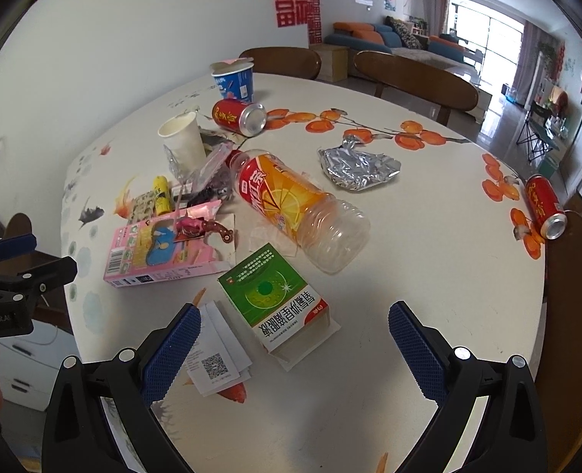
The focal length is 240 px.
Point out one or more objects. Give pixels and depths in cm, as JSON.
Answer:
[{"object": "orange label", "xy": [291, 205], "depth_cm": 22.3}, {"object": "folded white paper leaflet", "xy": [219, 350], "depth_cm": 19.6}]

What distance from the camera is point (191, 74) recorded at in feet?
2.71

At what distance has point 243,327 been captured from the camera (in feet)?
0.70

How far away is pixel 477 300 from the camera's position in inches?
7.77

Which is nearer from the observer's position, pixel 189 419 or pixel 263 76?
pixel 189 419

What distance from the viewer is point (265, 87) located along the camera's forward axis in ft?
1.94

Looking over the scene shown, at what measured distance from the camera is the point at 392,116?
1.425ft

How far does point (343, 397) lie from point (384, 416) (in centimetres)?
4.5

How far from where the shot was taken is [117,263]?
23.8 centimetres

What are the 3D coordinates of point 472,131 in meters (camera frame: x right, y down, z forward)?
(2.010, -1.183, 1.831)

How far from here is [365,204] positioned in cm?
29.0

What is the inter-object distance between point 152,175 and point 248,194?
0.26 meters

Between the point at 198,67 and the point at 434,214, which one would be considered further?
the point at 198,67

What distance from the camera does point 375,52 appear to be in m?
0.61

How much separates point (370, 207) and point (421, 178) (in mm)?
114

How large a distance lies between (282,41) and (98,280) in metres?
1.46

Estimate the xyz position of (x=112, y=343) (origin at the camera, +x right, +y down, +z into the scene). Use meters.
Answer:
(-0.221, 0.130, 0.204)

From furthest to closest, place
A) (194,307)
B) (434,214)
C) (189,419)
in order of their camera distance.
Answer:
(434,214) → (189,419) → (194,307)
